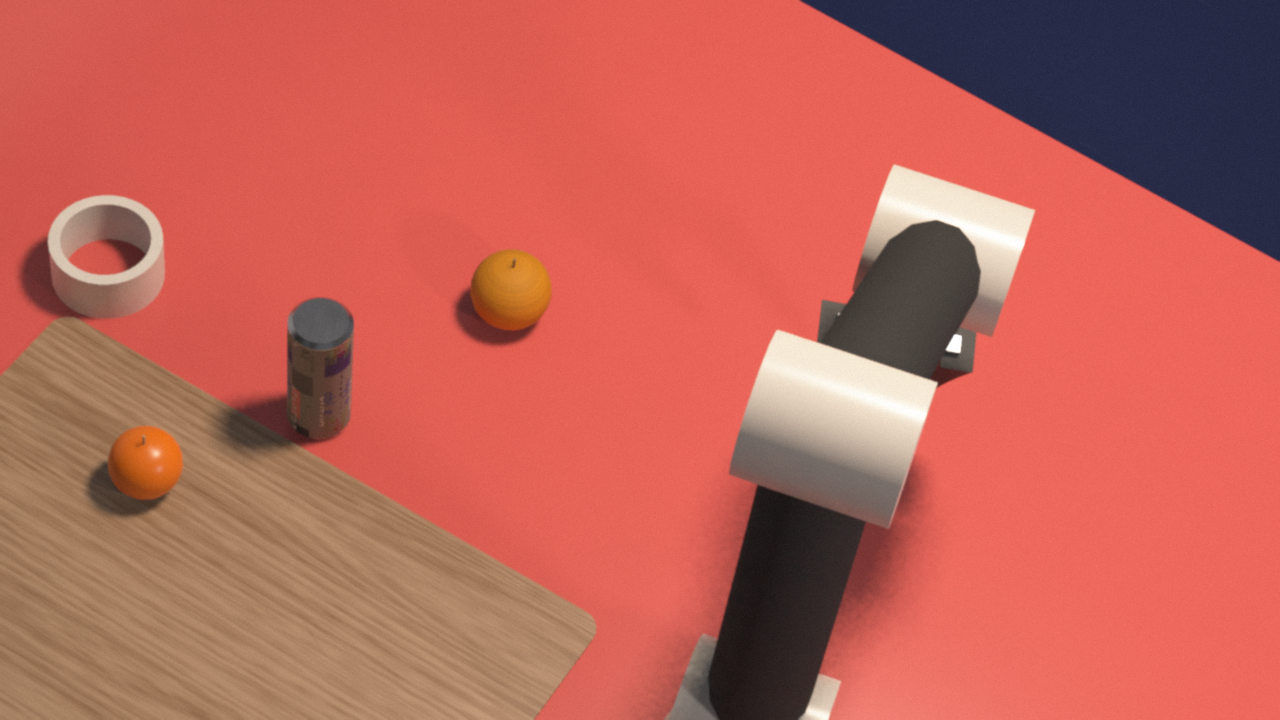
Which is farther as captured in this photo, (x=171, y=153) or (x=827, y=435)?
(x=171, y=153)

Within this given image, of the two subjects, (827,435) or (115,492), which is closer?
(827,435)

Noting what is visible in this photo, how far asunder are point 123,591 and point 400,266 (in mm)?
399

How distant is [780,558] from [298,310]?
0.536 metres

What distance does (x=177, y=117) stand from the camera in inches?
101.36

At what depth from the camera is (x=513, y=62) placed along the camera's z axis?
2654 millimetres

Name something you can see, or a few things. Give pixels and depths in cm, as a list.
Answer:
- can (319, 367): 230.1 cm

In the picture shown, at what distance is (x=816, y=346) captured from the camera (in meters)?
1.879

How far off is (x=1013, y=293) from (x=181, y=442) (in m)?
0.744

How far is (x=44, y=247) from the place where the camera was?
2475 millimetres

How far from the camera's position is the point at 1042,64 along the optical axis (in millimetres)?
3644

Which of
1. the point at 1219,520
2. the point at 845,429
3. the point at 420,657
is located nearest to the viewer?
the point at 845,429

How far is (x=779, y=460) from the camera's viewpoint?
185.6cm

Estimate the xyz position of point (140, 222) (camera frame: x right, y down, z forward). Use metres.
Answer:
(-0.426, -0.117, 2.453)

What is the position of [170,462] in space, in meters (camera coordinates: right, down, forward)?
(-0.376, 0.082, 2.303)

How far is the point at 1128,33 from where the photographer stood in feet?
12.111

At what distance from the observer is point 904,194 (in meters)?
2.125

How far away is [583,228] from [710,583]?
0.377m
